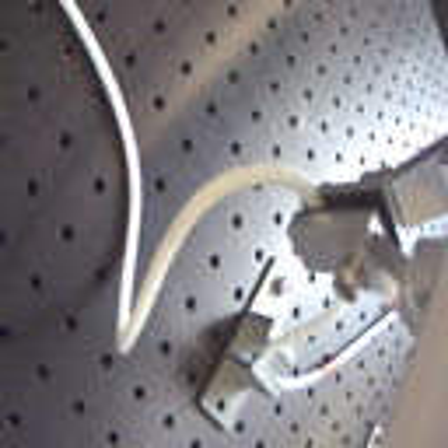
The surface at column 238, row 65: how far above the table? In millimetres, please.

0

